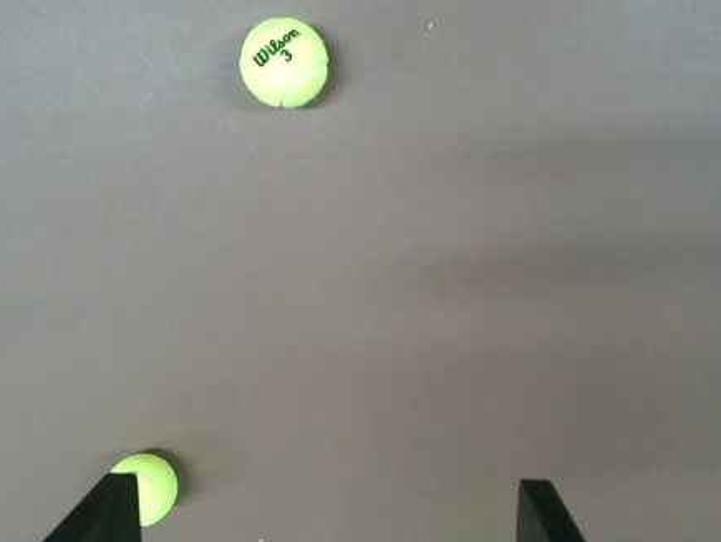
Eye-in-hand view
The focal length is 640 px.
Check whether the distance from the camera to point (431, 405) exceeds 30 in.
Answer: No
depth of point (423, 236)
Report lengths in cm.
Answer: 57.9 cm
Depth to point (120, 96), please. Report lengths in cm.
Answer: 55.0 cm
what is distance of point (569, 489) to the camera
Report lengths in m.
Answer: 0.648 m
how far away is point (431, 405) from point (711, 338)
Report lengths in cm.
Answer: 27.3 cm
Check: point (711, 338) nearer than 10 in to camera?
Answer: No
